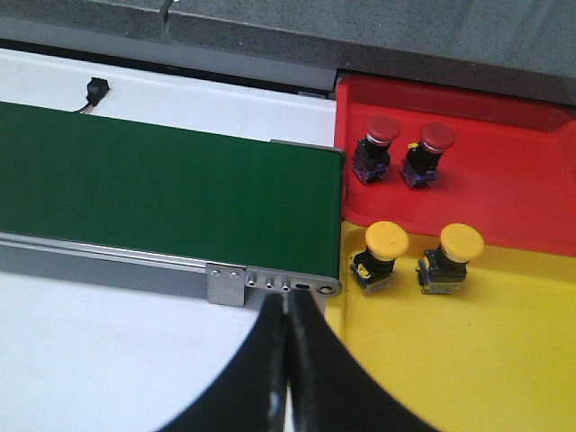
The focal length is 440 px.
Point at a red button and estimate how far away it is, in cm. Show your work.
Position in the image: (382, 128)
Opposite edges: (366, 124), (399, 133)
Span in pixels = sqrt((399 - 366)^2 + (133 - 124)^2) = 34 px
Real span: about 3.5 cm
Depth = focal length * real span / span in pixels = 440 * 3.5 / 34 = 45.3 cm
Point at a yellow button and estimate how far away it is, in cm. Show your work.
Position in the image: (387, 238)
Opposite edges: (365, 241), (408, 241)
Span in pixels = 408 - 365 = 43 px
Real span: about 3.6 cm
Depth = focal length * real span / span in pixels = 440 * 3.6 / 43 = 36.8 cm
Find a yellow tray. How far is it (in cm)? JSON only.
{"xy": [479, 357], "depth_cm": 40.2}
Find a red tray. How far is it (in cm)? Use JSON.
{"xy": [505, 184], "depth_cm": 54.2}
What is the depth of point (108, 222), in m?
0.37
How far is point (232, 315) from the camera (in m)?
0.41
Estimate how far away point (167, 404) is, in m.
0.36
